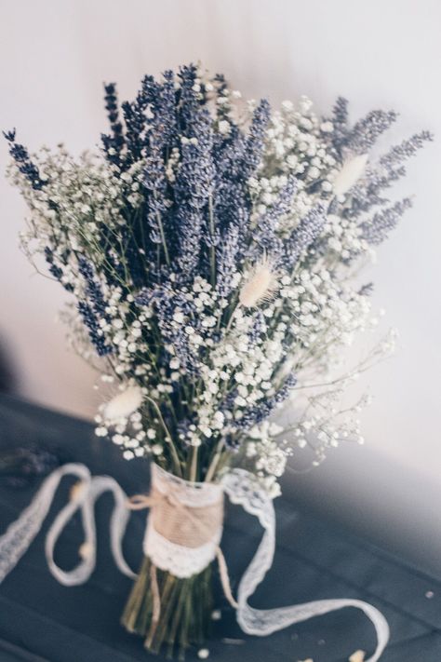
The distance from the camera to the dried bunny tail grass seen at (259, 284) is 53.2 cm.
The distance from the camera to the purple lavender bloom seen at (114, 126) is 59.7 cm.
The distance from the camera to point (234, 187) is 55.7 cm.
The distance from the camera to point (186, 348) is 55.3 cm.
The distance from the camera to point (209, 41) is 67.4 cm.
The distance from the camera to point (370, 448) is 76.6 cm.
